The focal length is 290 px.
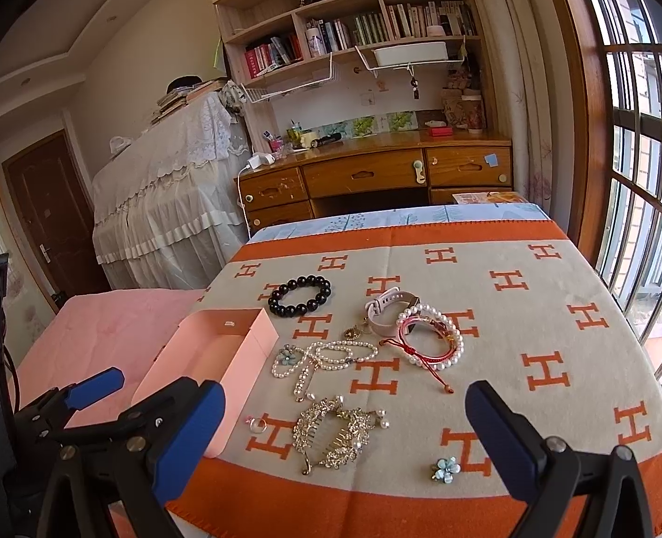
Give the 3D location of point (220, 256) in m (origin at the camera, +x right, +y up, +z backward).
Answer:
(-0.556, 0.073, -1.381)

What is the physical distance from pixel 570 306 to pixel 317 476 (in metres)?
0.338

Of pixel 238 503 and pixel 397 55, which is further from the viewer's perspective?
pixel 397 55

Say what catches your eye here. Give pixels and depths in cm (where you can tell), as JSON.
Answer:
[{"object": "black bead bracelet", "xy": [301, 295]}, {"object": "blue flower", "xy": [445, 469], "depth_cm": 16.0}, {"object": "gold hair comb", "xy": [337, 433], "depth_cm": 22.1}, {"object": "pink watch", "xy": [389, 311], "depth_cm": 34.2}, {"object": "ring", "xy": [257, 425]}]

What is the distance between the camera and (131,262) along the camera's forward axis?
5.200 ft

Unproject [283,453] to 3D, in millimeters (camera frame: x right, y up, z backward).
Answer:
(-45, -163, -215)

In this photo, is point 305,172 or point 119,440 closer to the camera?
point 119,440

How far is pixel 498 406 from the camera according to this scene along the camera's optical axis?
7.5 centimetres

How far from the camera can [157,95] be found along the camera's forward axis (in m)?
1.371

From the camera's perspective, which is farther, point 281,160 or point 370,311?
point 281,160

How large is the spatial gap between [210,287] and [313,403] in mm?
357

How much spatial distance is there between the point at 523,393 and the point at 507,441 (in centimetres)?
18.9

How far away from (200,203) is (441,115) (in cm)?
128.3

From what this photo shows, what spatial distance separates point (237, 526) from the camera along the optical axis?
0.511 ft

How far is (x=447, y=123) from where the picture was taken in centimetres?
126.9

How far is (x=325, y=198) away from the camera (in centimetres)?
123.0

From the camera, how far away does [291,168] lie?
114.7 cm

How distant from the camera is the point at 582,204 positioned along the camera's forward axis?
0.610 metres
